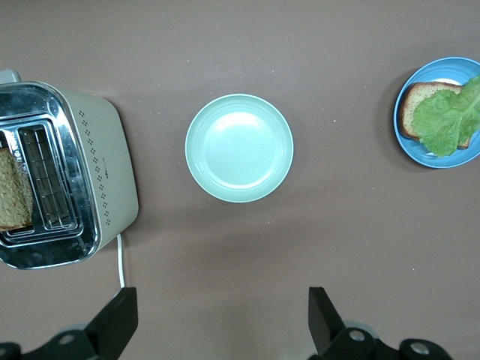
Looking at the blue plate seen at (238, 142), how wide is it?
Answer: 7.8 inches
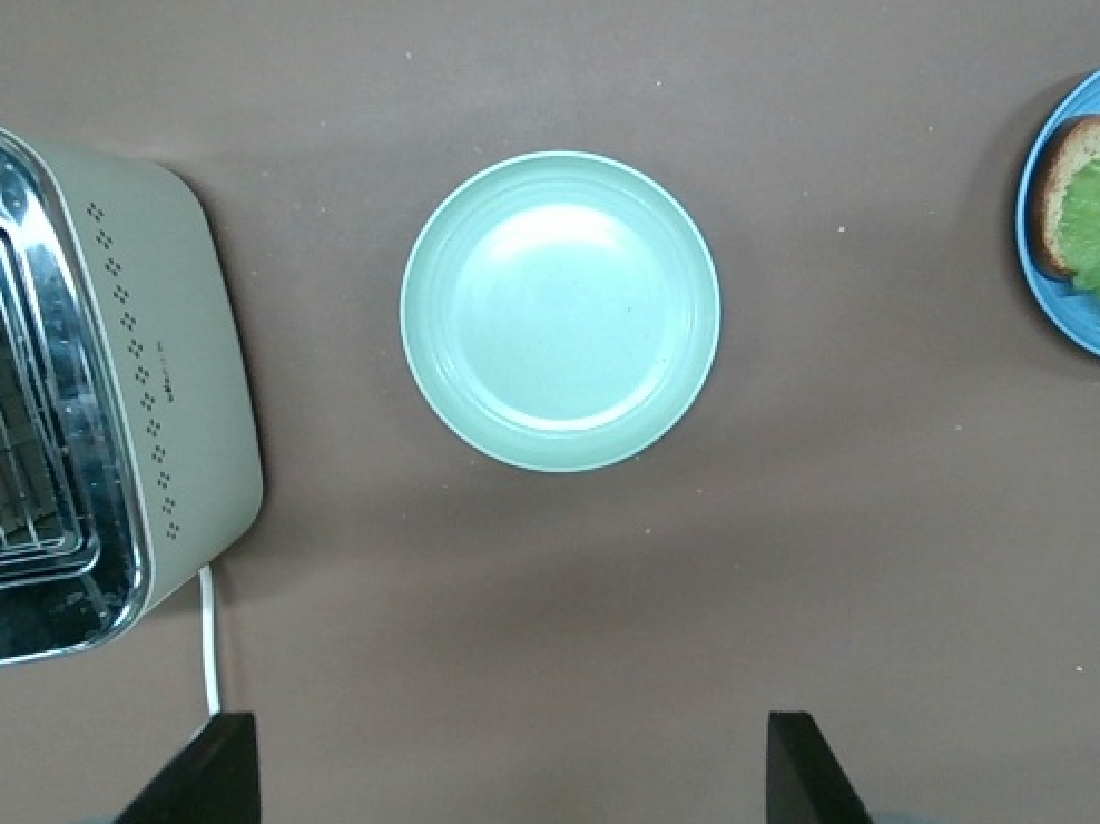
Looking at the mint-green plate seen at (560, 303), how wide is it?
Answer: 7.9 inches
